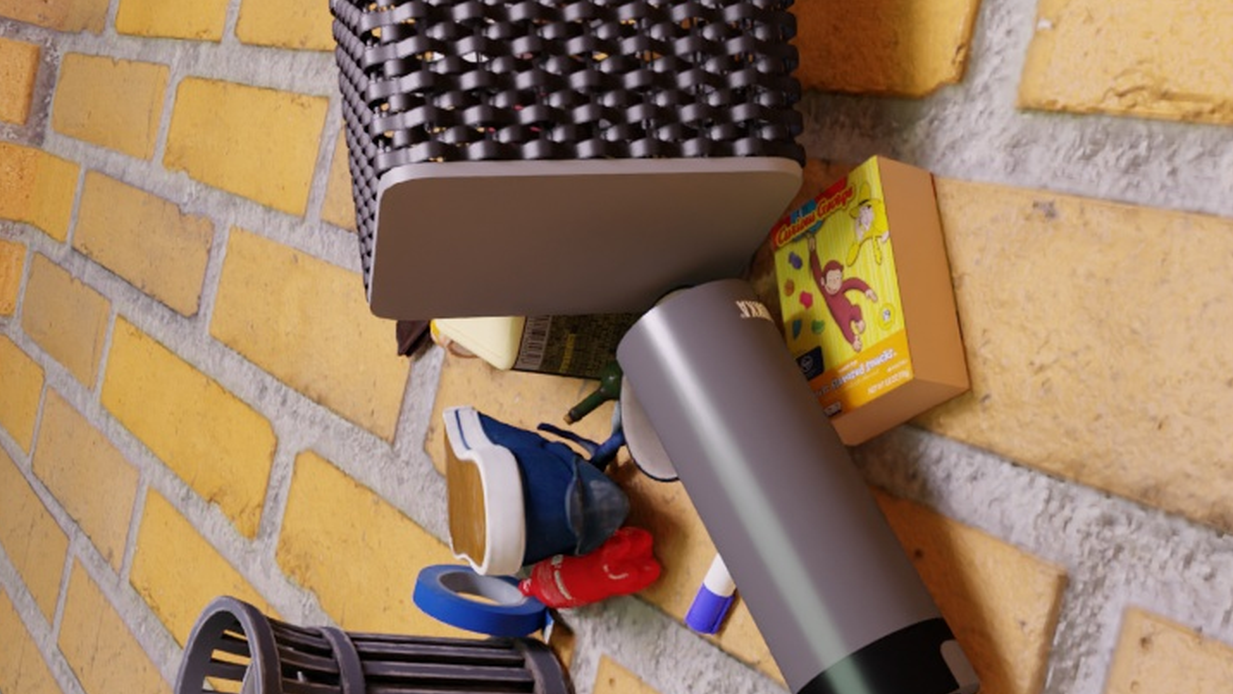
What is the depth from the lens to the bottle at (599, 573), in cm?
103.8
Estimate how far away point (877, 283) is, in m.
0.822
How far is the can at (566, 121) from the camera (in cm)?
113.5
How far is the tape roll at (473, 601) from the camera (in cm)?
109.2
